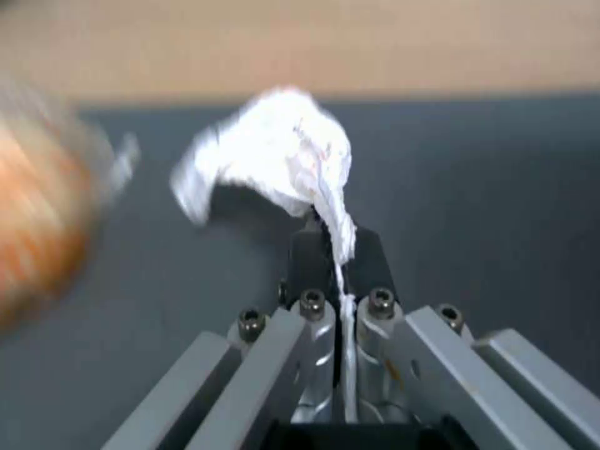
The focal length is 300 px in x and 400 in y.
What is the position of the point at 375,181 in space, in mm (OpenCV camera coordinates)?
(43, -19, 177)

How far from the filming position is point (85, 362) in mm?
117

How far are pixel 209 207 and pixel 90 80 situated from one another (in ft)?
0.509

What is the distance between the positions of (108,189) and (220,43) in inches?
6.23

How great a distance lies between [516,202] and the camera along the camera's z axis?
0.566 ft

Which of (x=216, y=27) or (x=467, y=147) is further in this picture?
(x=216, y=27)

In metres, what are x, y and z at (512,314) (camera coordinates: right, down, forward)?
(0.093, 0.030, 0.133)

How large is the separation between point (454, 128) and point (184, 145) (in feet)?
0.591

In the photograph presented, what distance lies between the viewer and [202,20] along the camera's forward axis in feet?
1.007

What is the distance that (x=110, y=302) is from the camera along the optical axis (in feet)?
0.431

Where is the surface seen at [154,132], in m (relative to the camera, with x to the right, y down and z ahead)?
(-0.095, -0.045, 0.198)

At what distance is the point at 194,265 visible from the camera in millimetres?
142

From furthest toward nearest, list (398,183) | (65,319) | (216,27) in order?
(216,27) > (398,183) > (65,319)

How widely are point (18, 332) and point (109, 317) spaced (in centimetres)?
3.4

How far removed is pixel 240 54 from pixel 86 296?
0.633ft

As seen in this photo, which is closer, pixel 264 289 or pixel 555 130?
pixel 264 289

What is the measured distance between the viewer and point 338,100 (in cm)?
22.1

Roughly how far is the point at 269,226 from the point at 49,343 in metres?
0.098

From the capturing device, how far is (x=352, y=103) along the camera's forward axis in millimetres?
219

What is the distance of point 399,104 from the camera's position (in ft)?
0.730

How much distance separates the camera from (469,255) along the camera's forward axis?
0.151 meters

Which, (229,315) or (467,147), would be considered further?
(467,147)

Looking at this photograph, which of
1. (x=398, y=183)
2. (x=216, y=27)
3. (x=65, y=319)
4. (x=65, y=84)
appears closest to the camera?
(x=65, y=319)
